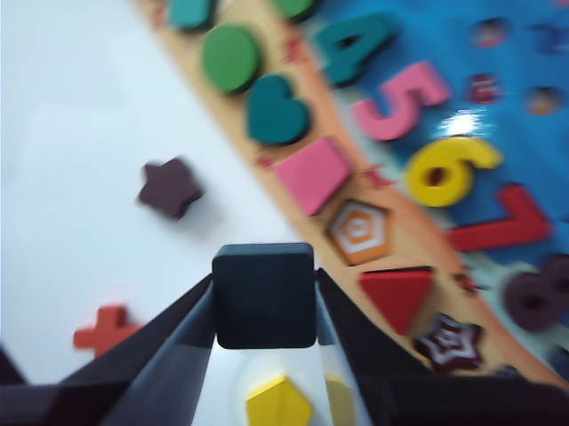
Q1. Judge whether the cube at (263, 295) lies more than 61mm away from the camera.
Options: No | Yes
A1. Yes

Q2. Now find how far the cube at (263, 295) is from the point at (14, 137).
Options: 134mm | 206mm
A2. 206mm

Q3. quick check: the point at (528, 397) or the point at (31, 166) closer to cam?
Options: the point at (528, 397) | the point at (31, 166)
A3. the point at (528, 397)

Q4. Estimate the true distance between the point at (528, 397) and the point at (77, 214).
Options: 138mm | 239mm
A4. 239mm

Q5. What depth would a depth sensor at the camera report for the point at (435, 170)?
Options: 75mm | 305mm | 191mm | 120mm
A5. 191mm

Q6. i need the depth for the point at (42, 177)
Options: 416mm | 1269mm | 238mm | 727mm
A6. 238mm

